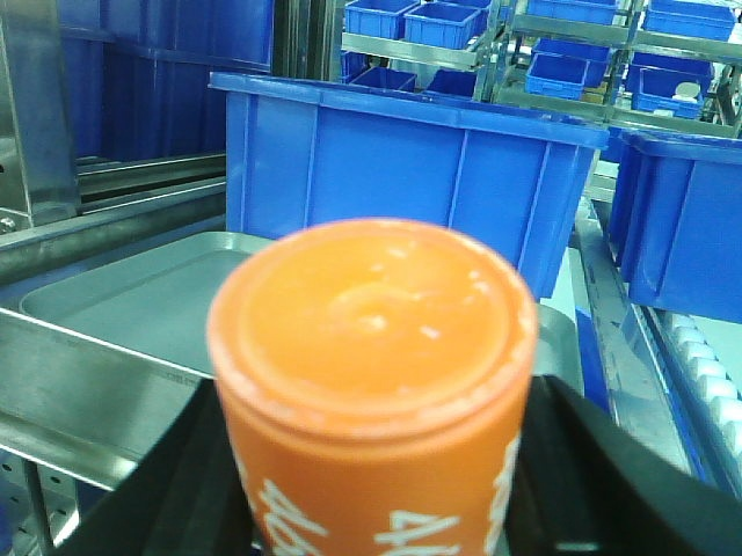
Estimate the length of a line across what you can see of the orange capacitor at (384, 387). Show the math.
Real span ≈ 4.2 cm
Endpoints: (217, 387), (529, 387)
Apparent span = 529 - 217 = 312 px
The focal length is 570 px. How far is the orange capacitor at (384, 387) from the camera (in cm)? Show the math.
Depth = focal length × real span / apparent span = 570 × 4.2 / 312 = 7.7 cm
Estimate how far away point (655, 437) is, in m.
0.328
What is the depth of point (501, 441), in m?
0.078
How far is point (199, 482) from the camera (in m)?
0.082
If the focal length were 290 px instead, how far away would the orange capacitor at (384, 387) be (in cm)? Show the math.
Depth = focal length × real span / apparent span = 290 × 4.2 / 312 = 3.9 cm
